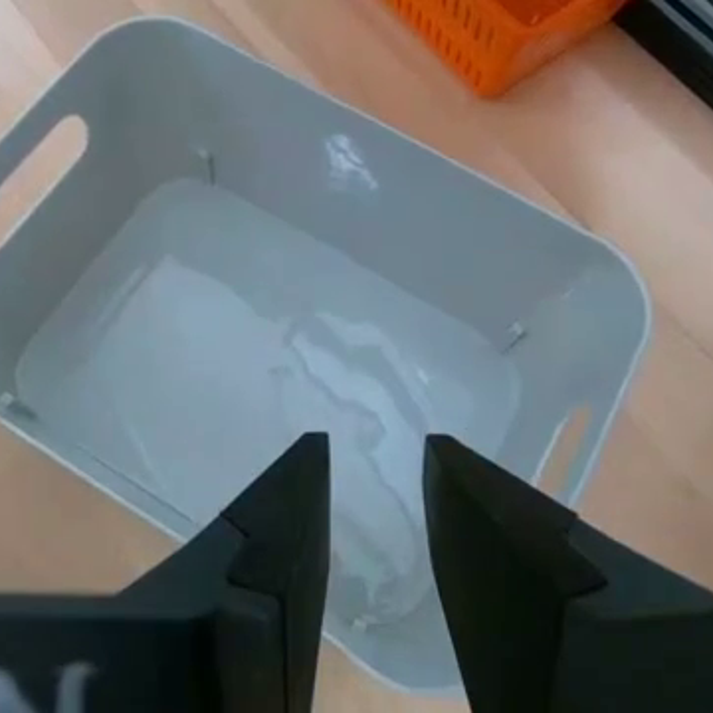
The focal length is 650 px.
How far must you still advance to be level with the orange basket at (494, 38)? 0.199 metres
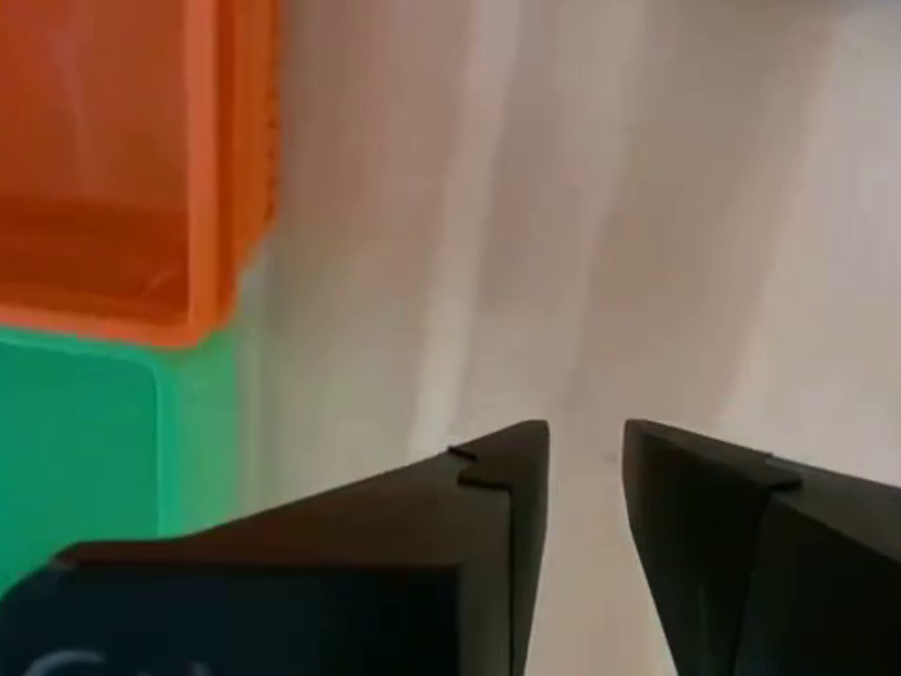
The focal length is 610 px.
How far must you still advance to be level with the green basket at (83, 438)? 0.059 metres
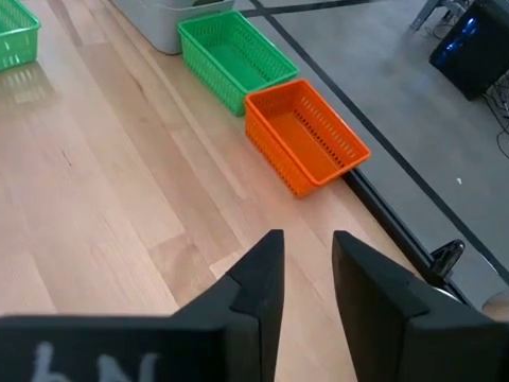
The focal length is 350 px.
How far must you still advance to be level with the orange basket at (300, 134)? 0.425 metres
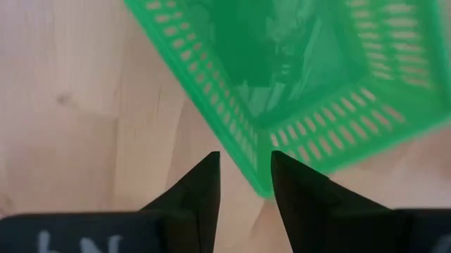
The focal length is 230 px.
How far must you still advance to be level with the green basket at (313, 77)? 0.074 metres
